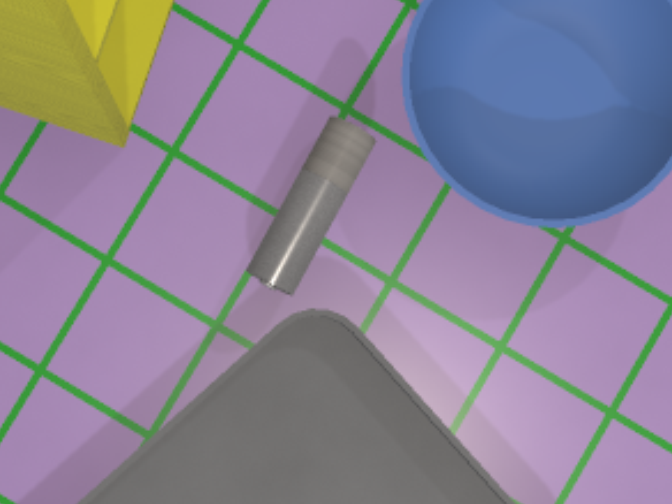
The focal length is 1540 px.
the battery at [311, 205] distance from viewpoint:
59.5 cm
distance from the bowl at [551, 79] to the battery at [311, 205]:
11.2 cm
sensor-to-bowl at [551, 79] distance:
62.1 cm
